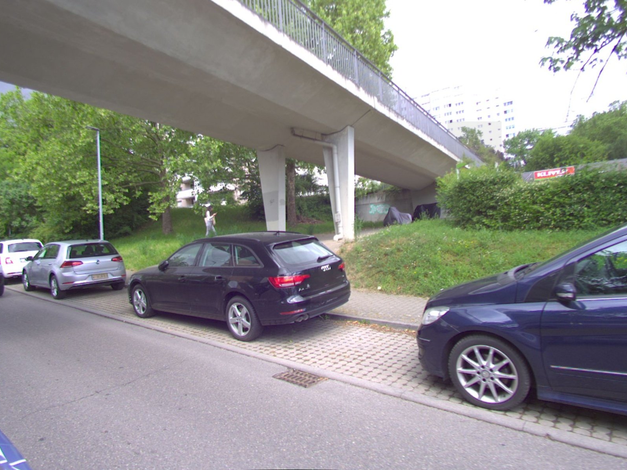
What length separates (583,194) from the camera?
8.10m

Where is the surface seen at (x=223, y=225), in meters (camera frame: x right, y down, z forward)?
(-6.84, -0.74, 29.63)

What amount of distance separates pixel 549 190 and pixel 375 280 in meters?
4.01

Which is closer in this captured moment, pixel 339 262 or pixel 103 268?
pixel 339 262

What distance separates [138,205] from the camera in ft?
96.0

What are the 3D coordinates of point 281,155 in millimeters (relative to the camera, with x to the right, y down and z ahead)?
(-1216, -2974, 15002)

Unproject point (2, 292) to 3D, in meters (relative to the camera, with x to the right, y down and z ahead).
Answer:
(-8.50, 1.54, 10.33)

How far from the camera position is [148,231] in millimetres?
28958

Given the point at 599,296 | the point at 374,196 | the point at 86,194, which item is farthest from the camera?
the point at 374,196

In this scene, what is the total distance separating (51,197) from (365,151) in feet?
58.9

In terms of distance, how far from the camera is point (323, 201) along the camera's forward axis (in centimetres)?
3538

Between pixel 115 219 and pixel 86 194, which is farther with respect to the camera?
pixel 115 219

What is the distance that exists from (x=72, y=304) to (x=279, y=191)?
26.4 ft

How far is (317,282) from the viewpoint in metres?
5.35

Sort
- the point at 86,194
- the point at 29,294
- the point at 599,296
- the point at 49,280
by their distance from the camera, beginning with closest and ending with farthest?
the point at 599,296, the point at 49,280, the point at 29,294, the point at 86,194

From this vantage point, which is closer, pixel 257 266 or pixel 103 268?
pixel 257 266

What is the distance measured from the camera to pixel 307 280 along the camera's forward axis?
209 inches

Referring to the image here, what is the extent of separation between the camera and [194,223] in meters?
30.0

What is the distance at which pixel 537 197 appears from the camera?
8605 mm

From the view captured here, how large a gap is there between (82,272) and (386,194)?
27.5 m

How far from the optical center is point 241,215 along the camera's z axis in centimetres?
3335

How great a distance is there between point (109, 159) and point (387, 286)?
984 inches

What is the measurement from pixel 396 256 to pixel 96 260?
7.59 meters
